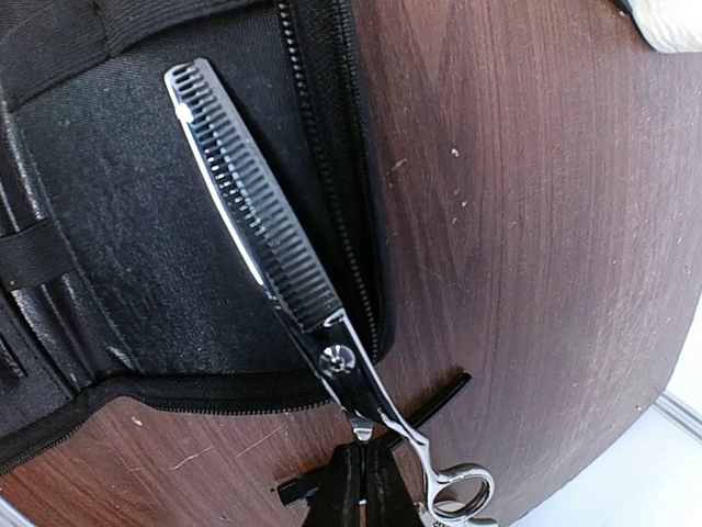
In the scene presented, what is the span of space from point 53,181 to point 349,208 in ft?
0.324

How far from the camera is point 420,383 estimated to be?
0.572 ft

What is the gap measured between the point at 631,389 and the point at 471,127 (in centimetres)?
39.7

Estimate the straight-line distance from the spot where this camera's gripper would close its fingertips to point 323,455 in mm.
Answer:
90

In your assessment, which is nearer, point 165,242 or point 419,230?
point 165,242

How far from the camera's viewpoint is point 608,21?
0.139m

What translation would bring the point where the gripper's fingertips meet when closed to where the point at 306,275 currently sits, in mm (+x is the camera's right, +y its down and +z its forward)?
(-17, -50, 20)

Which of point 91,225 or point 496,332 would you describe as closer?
point 91,225

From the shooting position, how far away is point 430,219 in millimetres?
141

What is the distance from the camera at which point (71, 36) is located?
0.236 ft

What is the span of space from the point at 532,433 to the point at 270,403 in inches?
8.87

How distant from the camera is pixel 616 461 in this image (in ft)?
1.343

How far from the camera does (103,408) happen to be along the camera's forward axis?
0.387ft

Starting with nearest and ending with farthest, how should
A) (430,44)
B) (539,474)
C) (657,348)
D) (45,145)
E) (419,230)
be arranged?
(45,145) → (430,44) → (419,230) → (539,474) → (657,348)

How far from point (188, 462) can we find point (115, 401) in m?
0.047

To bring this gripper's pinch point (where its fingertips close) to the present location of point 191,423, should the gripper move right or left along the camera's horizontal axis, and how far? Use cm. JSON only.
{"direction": "left", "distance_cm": 7.1}

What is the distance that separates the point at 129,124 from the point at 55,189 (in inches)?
1.27

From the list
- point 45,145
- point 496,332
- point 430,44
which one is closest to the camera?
point 45,145

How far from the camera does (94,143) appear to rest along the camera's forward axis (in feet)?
0.292

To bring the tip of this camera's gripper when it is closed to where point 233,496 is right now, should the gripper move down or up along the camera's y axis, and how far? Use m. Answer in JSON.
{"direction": "down", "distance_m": 0.068}

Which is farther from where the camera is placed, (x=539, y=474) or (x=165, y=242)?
(x=539, y=474)

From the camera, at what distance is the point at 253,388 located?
135mm

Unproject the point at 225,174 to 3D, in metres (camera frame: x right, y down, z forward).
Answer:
(-0.038, -0.025, 0.101)

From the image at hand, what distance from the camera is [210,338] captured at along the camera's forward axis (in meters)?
0.125

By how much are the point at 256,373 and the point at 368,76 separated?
11.5 cm

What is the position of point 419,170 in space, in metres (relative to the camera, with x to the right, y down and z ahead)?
(0.023, -0.033, 0.132)

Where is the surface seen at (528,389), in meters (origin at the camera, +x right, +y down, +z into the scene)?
(0.114, 0.085, 0.220)
